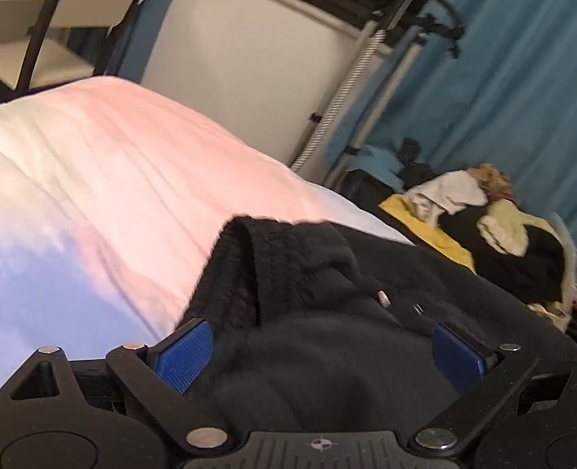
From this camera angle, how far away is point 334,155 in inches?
51.05

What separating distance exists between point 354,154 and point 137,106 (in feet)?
2.796

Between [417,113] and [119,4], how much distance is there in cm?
112.0

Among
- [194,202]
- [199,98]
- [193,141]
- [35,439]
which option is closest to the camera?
[35,439]

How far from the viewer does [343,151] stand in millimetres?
1217

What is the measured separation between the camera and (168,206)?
0.380 metres

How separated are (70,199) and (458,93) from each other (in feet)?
4.572

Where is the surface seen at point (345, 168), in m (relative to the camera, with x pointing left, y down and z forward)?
(-0.185, -0.215, 1.258)

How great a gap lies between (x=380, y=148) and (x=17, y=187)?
1.365 metres

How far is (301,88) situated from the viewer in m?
1.527

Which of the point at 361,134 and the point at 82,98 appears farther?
the point at 361,134

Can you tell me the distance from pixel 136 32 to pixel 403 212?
54.03 inches

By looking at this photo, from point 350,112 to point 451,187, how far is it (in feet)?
1.417

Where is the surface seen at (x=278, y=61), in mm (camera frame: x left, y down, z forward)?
(53, -712, 1504)

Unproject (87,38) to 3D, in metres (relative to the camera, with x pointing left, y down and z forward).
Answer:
(0.963, -0.904, 1.493)

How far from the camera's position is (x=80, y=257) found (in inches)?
11.24

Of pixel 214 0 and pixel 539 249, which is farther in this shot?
pixel 214 0

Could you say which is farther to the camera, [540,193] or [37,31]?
[540,193]

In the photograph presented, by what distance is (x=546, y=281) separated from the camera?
1051 mm

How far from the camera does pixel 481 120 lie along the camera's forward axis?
4.380ft

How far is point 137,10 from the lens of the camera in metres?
1.436

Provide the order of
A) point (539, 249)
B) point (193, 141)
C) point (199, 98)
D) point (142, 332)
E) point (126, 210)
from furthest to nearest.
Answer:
point (199, 98) > point (539, 249) > point (193, 141) > point (126, 210) > point (142, 332)

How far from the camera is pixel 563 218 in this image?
137.7 cm
